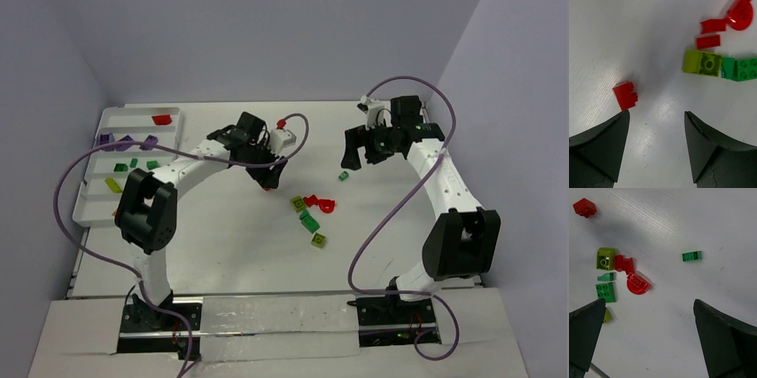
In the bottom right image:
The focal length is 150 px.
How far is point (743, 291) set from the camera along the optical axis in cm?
29.1

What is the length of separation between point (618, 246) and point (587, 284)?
0.12 m

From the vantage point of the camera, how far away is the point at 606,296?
329mm

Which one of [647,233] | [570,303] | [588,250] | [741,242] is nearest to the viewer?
[741,242]

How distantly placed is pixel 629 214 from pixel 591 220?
0.309 ft

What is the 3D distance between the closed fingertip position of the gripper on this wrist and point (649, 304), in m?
0.19

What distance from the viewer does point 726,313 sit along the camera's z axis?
11.94 inches

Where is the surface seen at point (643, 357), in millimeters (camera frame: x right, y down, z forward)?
(-44, 170, 355)

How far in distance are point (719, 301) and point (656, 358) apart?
0.19 metres

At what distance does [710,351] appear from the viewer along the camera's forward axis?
0.11m

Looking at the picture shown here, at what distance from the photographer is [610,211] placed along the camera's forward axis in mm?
320

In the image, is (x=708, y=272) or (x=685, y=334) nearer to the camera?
(x=708, y=272)

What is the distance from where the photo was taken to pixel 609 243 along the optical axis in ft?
1.09

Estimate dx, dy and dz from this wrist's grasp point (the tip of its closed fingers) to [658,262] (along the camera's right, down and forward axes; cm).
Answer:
(0.5, -6.1, 16.6)

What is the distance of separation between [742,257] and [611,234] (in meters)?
0.27

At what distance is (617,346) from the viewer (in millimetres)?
366

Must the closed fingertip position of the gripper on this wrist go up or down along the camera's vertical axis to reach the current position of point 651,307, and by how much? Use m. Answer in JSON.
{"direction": "down", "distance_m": 0.034}

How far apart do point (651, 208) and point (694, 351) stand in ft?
1.01

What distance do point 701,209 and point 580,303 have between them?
343mm

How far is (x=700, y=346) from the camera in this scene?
1.060 feet

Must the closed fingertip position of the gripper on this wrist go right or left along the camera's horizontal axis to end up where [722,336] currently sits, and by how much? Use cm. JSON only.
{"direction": "right", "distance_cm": 4.7}

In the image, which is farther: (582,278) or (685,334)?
(582,278)

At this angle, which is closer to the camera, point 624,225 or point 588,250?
point 624,225

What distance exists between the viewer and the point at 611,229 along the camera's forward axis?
32.5cm

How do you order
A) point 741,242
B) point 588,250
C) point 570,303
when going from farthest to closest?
point 570,303 > point 588,250 > point 741,242

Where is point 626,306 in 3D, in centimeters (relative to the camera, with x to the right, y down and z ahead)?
(-8.3, 5.1, 34.5)

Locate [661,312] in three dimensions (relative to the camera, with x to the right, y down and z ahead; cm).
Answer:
(-0.4, 6.1, 33.0)
